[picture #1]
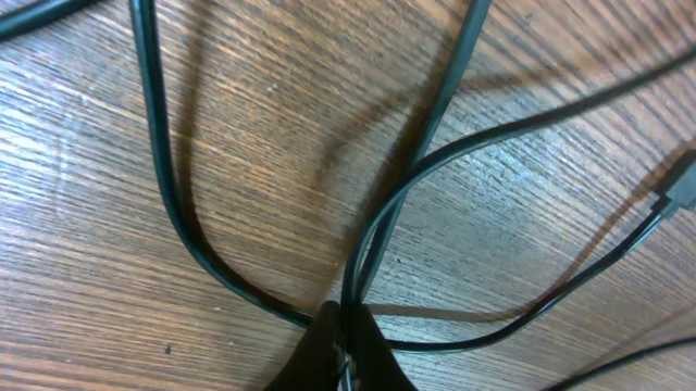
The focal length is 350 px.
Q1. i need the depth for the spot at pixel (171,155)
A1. 75 mm

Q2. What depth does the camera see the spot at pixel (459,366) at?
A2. 138 mm

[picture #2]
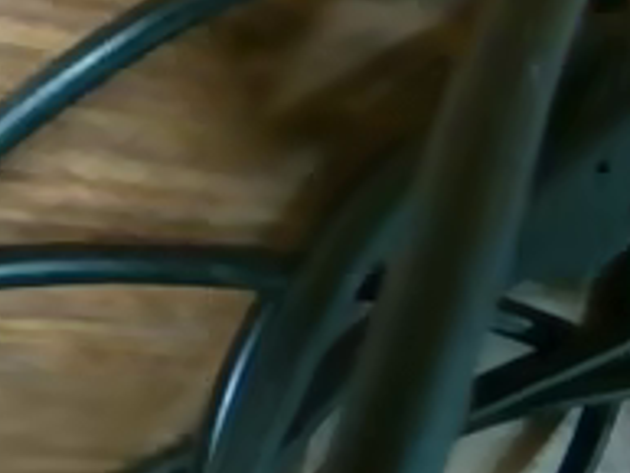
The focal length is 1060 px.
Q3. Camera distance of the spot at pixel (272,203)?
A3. 100 mm

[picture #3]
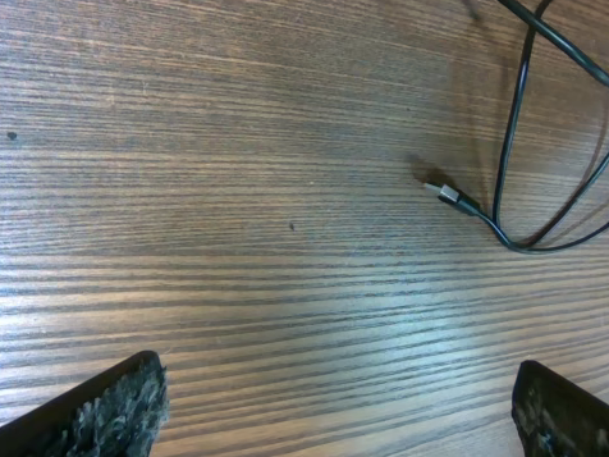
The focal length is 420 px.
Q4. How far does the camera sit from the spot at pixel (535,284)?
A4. 248 mm

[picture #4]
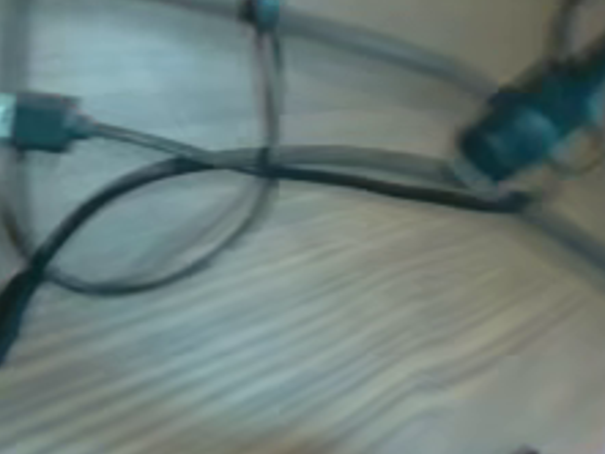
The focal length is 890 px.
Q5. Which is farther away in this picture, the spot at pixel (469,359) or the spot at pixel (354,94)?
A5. the spot at pixel (469,359)

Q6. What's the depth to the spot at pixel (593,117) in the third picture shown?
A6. 215 mm

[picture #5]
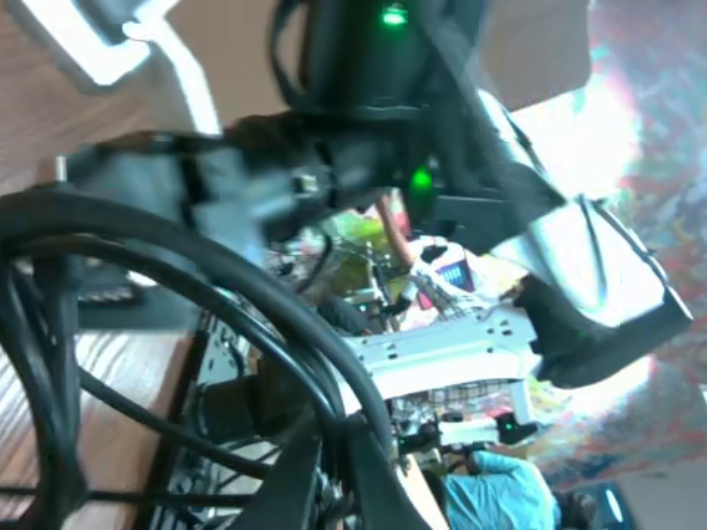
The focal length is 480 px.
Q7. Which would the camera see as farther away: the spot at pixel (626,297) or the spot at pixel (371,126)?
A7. the spot at pixel (626,297)

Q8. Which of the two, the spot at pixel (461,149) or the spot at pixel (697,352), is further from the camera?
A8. the spot at pixel (697,352)

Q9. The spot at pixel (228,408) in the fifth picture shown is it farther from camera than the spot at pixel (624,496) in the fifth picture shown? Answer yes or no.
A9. no

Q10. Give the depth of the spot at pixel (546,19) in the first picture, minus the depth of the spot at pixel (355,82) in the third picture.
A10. -87 mm

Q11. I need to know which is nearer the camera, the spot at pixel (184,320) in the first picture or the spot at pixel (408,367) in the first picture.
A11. the spot at pixel (184,320) in the first picture

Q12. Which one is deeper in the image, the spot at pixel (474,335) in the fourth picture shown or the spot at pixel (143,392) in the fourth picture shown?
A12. the spot at pixel (474,335) in the fourth picture shown

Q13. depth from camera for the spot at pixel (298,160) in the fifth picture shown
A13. 204 mm

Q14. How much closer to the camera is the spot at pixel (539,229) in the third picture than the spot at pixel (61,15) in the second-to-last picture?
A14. 37 mm

